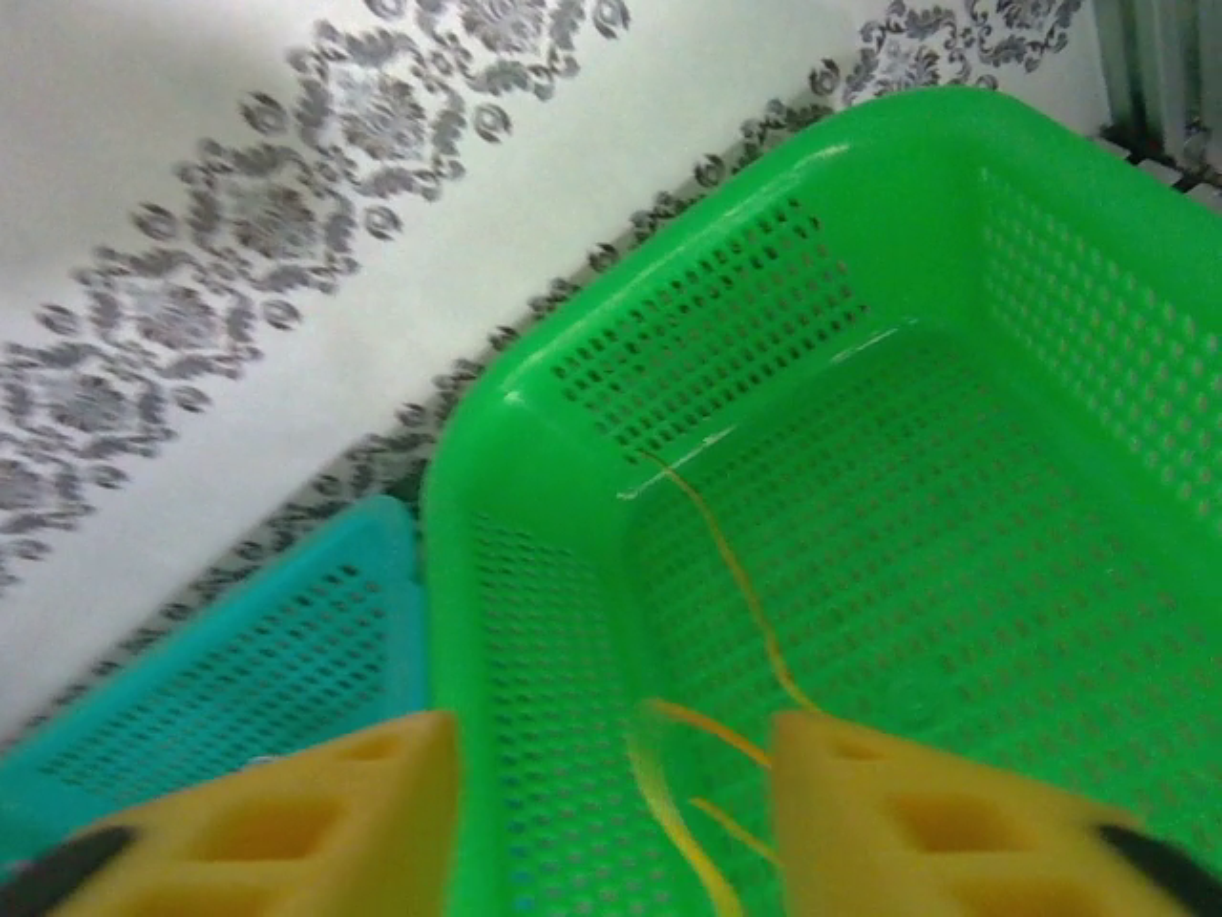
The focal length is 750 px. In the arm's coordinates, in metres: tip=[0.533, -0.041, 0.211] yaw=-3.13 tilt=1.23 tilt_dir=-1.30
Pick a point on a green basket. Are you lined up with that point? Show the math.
Green basket: pixel (1070, 574)
Going straight down, the gripper lands: below the image
Offset right in the image ≈ 0.055 m
Offset up in the image ≈ 0.098 m
Image right, in the arm's axes = (cos(yaw), sin(yaw)) = (cos(-3.13), sin(-3.13)) = (-1.000, -0.012)
Image up, in the arm's axes = (-sin(yaw), cos(yaw)) = (0.012, -1.000)
Move = offset right × image right + offset up × image up = 0.055 × (-1.000, -0.012) + 0.098 × (0.012, -1.000) = (-0.054, -0.099) m
Goal = tip + move = (0.533, -0.041) + (-0.054, -0.099) = (0.479, -0.140) m
Distance to move = √((-0.054)² + (-0.099)²) = 0.113 m
Lined up (within 0.02 m)? 0.113 ≥ 0.02, so no
